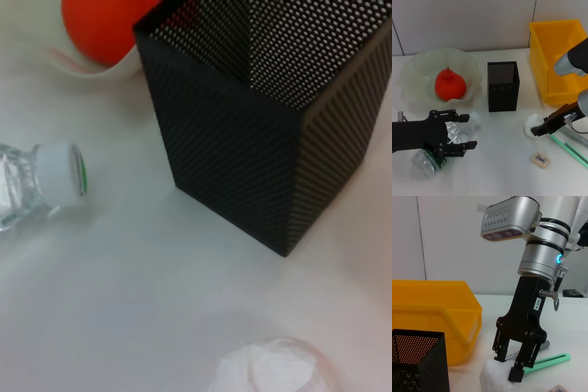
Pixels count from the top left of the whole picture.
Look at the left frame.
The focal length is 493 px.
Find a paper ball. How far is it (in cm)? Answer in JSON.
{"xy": [273, 371], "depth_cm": 21.7}
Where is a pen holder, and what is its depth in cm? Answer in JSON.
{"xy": [276, 138], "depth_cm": 16.6}
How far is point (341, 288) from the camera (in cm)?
23.0
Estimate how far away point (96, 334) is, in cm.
23.9
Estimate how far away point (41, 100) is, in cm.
32.3
